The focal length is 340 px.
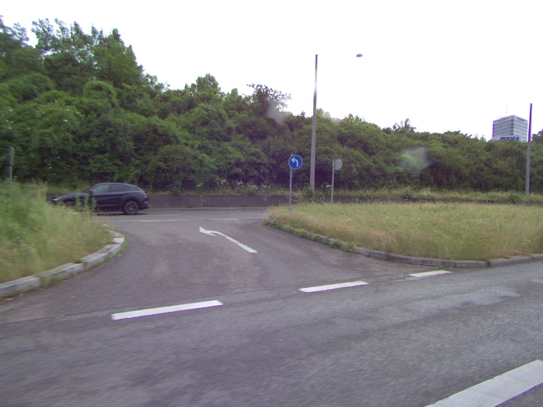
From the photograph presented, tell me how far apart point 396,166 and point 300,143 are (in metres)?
10.9

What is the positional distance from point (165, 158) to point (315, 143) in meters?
13.7

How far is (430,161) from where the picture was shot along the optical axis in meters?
37.4

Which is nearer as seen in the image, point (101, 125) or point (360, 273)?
point (360, 273)

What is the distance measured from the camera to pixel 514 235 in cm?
998

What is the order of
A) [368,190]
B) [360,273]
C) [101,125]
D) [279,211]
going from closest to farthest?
[360,273] < [279,211] < [101,125] < [368,190]

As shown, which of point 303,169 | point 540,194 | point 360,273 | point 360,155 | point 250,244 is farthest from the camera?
point 540,194

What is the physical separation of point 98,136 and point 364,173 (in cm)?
2267

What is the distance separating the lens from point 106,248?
7497 mm

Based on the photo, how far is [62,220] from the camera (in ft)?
27.6

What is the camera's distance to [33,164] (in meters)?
19.5

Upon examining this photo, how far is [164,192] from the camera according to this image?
21968 millimetres

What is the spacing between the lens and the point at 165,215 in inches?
627

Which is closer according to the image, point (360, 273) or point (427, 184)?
point (360, 273)

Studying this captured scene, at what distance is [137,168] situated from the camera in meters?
22.1

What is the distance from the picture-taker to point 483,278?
726cm

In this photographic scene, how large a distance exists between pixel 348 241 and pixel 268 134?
22.5 m

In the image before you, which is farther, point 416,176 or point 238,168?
point 416,176

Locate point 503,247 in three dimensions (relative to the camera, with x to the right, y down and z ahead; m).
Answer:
(6.68, 1.23, 10.17)

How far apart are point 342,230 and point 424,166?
2992 centimetres

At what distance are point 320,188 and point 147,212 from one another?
55.4ft

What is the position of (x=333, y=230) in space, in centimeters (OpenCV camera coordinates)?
(202, 87, 1135)

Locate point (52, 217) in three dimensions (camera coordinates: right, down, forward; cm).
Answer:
(-523, 32, 793)
